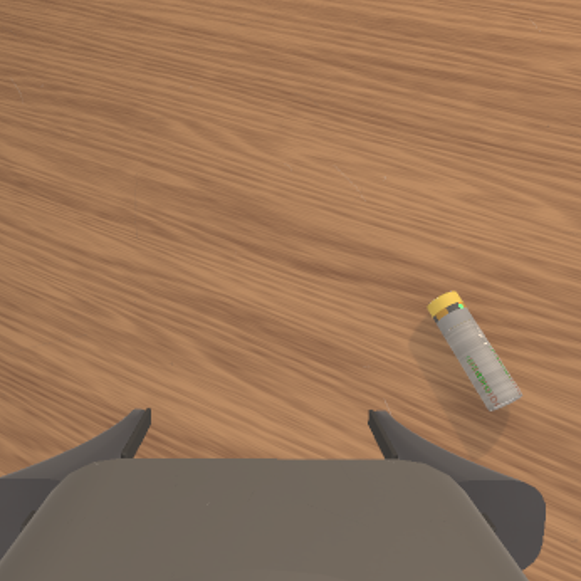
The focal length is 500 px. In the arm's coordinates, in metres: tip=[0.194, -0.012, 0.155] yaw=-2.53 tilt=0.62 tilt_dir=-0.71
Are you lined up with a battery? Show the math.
Battery: pixel (474, 351)
Where the gripper would land if lowered vertically: (282, 440)
Offset right in the picture ≈ 0.081 m
Offset up in the picture ≈ 0.031 m
Picture right, in the arm's axes = (cos(yaw), sin(yaw)) = (cos(-2.53), sin(-2.53)) = (-0.819, -0.574)
Picture up, in the arm's axes = (-sin(yaw), cos(yaw)) = (0.574, -0.819)
Move = offset right * picture right + offset up * picture up = 0.081 * (-0.819, -0.574) + 0.031 * (0.574, -0.819) = (-0.049, -0.072) m
Target = tip + move = (0.194, -0.012) + (-0.049, -0.072) = (0.145, -0.084) m
Length of the move = sqrt((-0.049)^2 + (-0.072)^2) = 0.087 m
Lined up (within 0.02 m)? 0.087 >= 0.02, so no
